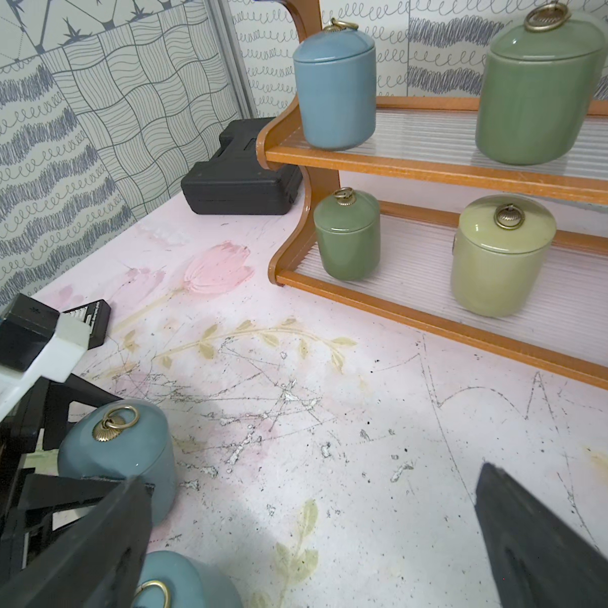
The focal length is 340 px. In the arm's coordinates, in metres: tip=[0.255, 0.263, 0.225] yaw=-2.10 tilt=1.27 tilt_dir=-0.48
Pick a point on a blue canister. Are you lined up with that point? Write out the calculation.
Blue canister: pixel (334, 58)
Going straight down, the gripper lands at: (357, 604)
Gap right in the picture ≈ 0.022 m, after correcting for the viewing angle (in raw pixels, the point is left of the landing spot)
Gap up in the picture ≈ 0.300 m
Picture right, in the arm's axes = (cos(yaw), sin(yaw)) = (cos(-2.10), sin(-2.10)) = (-0.505, -0.863)
Picture up, in the arm's axes = (-sin(yaw), cos(yaw)) = (0.863, -0.505)
Move = gap right × picture right + gap up × picture up = 0.022 × (-0.505, -0.863) + 0.300 × (0.863, -0.505) = (0.248, -0.170) m
Target = tip + move = (0.255, 0.263) + (0.248, -0.170) = (0.503, 0.093) m
Distance to move = √(0.248² + (-0.170)²) = 0.301 m
Lined up (within 0.02 m)? 0.301 ≥ 0.02, so no
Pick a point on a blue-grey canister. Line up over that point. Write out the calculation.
Blue-grey canister: pixel (175, 577)
Going straight down, the gripper lands at: (357, 604)
Gap right in the picture ≈ -0.101 m
Gap up in the picture ≈ 0.004 m
Picture right, in the arm's axes = (cos(yaw), sin(yaw)) = (cos(-2.10), sin(-2.10)) = (-0.505, -0.863)
Picture up, in the arm's axes = (-sin(yaw), cos(yaw)) = (0.863, -0.505)
Move = gap right × picture right + gap up × picture up = -0.101 × (-0.505, -0.863) + 0.004 × (0.863, -0.505) = (0.054, 0.085) m
Target = tip + move = (0.255, 0.263) + (0.054, 0.085) = (0.309, 0.348) m
Distance to move = √(0.054² + 0.085²) = 0.101 m
Lined up before moving (within 0.02 m)? 0.101 ≥ 0.02, so no
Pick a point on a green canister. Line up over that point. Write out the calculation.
Green canister: pixel (347, 212)
Going straight down, the gripper lands at: (357, 604)
Gap right in the picture ≈ 0.023 m, after correcting for the viewing angle (in raw pixels, the point is left of the landing spot)
Gap up in the picture ≈ 0.291 m
Picture right, in the arm's axes = (cos(yaw), sin(yaw)) = (cos(-2.10), sin(-2.10)) = (-0.505, -0.863)
Picture up, in the arm's axes = (-sin(yaw), cos(yaw)) = (0.863, -0.505)
Move = gap right × picture right + gap up × picture up = 0.023 × (-0.505, -0.863) + 0.291 × (0.863, -0.505) = (0.240, -0.167) m
Target = tip + move = (0.255, 0.263) + (0.240, -0.167) = (0.495, 0.096) m
Distance to move = √(0.240² + (-0.167)²) = 0.292 m
Lined up before moving (within 0.02 m)? 0.292 ≥ 0.02, so no
